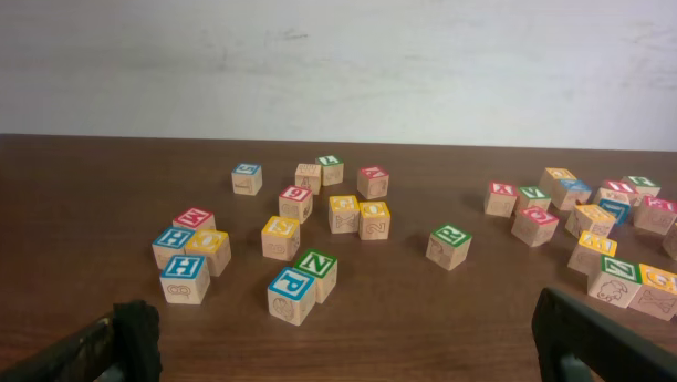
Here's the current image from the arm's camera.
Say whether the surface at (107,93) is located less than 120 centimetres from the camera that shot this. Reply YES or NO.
YES
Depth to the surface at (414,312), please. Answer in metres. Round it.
approximately 0.31 metres
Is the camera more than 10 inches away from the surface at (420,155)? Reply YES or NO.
YES
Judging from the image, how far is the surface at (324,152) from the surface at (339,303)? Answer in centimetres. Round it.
approximately 32 centimetres
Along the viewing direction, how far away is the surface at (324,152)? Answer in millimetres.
approximately 588 millimetres
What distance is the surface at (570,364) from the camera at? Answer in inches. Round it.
approximately 3 inches
